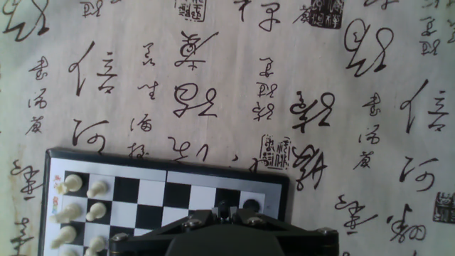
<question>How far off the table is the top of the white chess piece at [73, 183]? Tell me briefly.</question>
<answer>It reaches 3 centimetres.</answer>
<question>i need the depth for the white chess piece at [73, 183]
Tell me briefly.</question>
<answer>28 centimetres, roughly.</answer>
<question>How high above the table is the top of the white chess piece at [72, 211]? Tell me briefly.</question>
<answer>Its top is 4 centimetres up.</answer>
